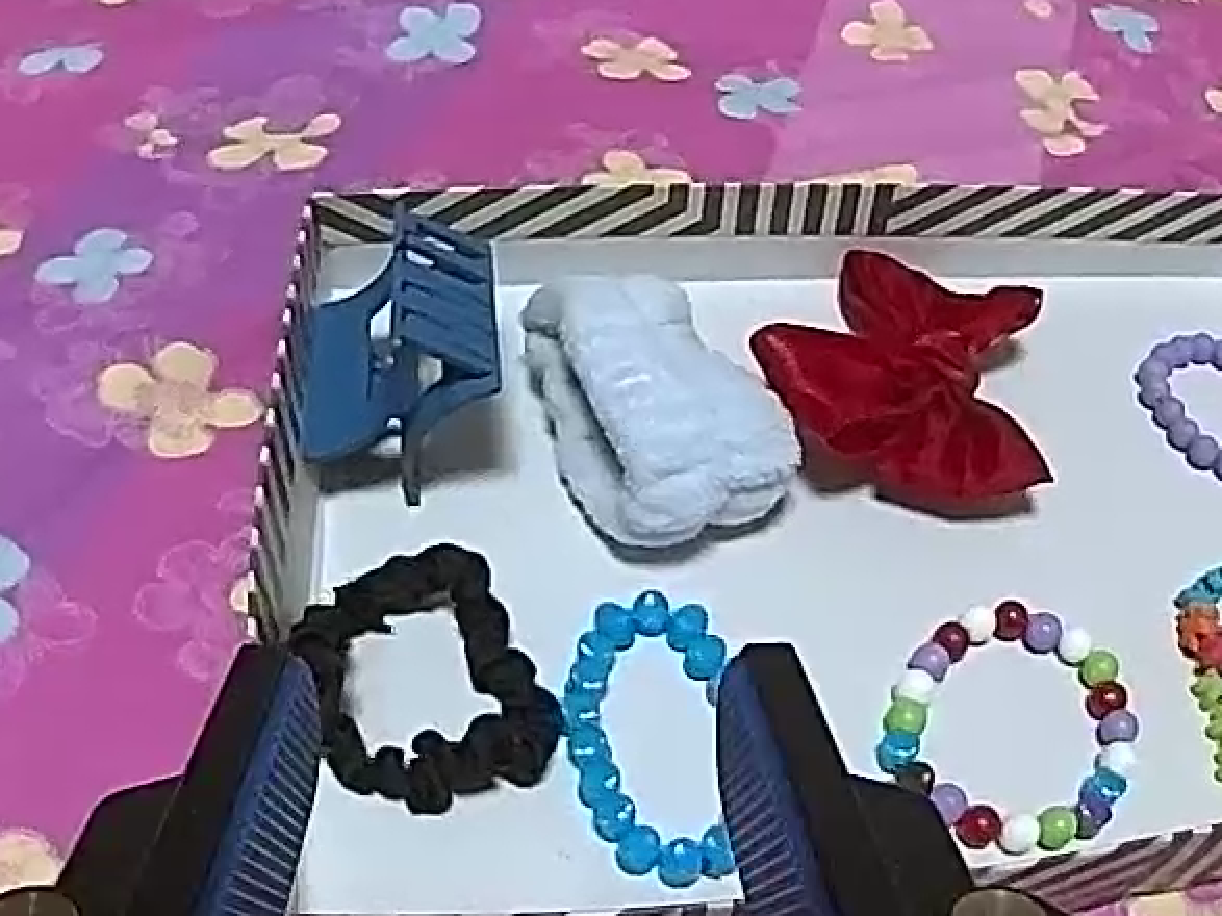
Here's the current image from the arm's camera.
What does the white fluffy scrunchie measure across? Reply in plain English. The white fluffy scrunchie has a width of 5.3 cm.
